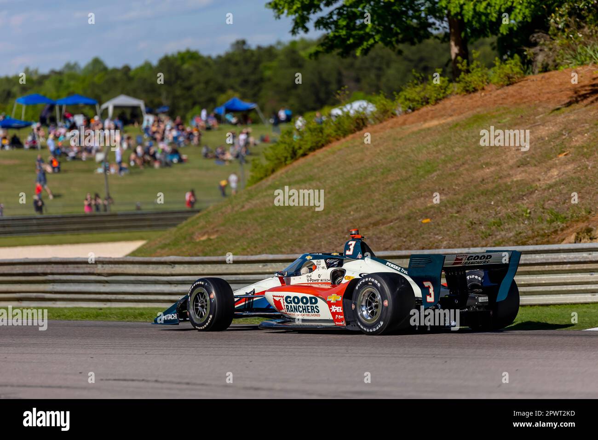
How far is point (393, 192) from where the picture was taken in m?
19.7

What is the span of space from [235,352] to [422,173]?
12674 mm

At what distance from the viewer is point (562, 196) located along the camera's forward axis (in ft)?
52.9

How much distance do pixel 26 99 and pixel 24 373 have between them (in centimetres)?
5467

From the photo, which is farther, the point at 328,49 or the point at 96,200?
the point at 96,200

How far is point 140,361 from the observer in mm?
7730

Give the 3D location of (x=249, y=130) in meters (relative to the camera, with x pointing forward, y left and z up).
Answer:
(59.34, 3.66, 6.58)

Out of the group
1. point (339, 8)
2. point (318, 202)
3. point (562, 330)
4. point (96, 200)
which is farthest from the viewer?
point (96, 200)

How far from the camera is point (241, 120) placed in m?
71.1

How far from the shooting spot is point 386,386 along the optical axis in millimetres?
6227

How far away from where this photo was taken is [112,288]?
47.8 ft

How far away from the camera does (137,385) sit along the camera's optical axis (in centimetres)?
653

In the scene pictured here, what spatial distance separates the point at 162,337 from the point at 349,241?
265 cm

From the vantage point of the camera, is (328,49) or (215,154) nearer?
(328,49)

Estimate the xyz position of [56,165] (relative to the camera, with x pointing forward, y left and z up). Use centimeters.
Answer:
(4672, 1413, 315)

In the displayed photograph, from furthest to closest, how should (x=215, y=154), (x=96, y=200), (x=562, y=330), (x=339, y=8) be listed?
(x=215, y=154) → (x=96, y=200) → (x=339, y=8) → (x=562, y=330)

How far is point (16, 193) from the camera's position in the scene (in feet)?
135

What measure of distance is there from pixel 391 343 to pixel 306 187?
14074mm

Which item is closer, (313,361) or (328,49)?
(313,361)

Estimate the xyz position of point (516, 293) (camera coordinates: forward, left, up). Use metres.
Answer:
(10.05, -2.73, -0.92)

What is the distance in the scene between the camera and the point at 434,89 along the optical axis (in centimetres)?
2514

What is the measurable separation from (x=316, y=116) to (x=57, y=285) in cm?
1917

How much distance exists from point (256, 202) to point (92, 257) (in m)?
8.74
